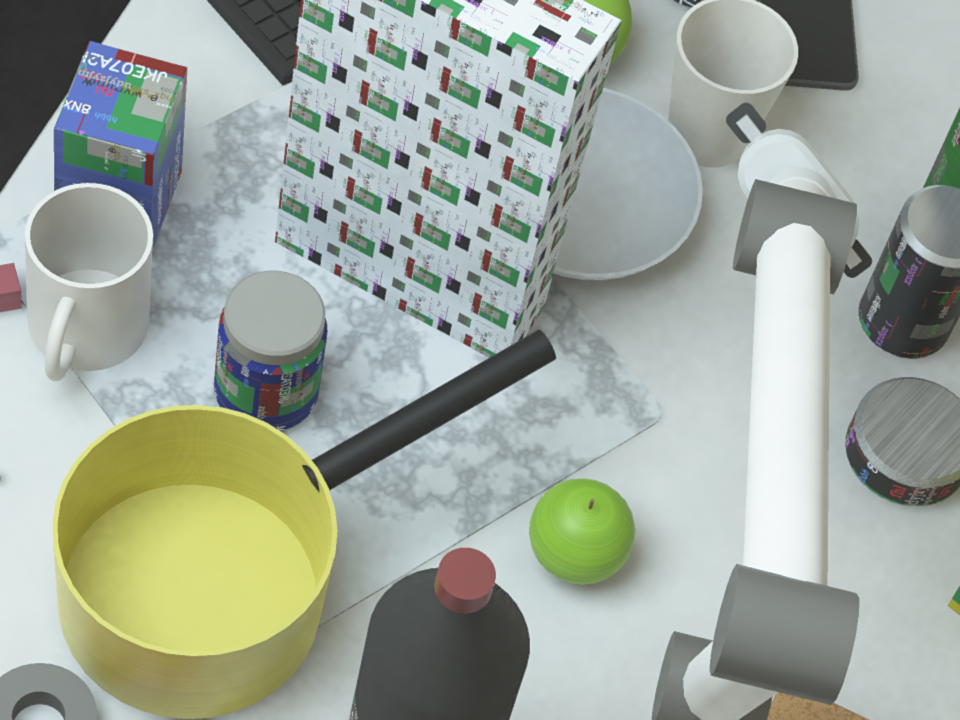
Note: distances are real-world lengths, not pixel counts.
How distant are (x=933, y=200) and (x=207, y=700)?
580 millimetres

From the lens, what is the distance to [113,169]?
1.748 meters

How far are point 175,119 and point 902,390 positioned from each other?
0.516m

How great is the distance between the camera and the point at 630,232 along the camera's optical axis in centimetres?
188.2

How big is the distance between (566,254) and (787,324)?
0.437 meters

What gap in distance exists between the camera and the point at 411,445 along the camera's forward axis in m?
1.775

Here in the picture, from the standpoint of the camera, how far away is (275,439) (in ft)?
5.452

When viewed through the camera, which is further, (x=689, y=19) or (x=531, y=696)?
(x=689, y=19)

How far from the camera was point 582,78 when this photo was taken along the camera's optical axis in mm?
1557

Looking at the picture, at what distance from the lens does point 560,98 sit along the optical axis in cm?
157.1

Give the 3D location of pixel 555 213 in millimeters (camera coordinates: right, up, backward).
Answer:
(48, 92, -1698)

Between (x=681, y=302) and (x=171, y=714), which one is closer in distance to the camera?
(x=171, y=714)

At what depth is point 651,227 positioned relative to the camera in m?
1.879

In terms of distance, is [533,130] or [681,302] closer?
[533,130]

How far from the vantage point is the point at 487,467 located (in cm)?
177.3

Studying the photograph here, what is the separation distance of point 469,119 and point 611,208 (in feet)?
0.926

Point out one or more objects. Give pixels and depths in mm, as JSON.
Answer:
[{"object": "box", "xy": [442, 151], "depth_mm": 1668}, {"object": "mug", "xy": [88, 252], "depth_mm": 1793}]

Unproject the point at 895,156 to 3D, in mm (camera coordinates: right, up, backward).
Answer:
(301, 148, -1957)
